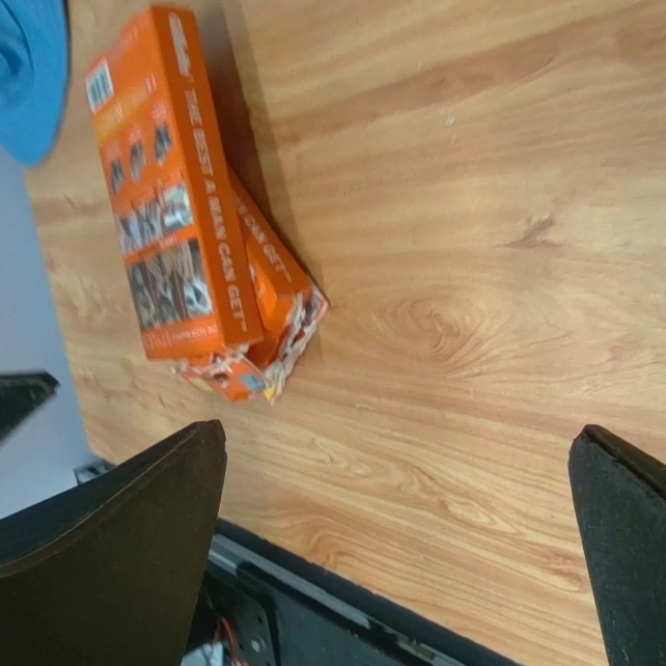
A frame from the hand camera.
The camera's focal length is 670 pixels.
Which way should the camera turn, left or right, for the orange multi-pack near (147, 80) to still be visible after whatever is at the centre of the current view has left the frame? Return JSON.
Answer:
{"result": "left"}
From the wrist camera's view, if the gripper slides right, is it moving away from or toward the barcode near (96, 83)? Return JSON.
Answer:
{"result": "away from"}
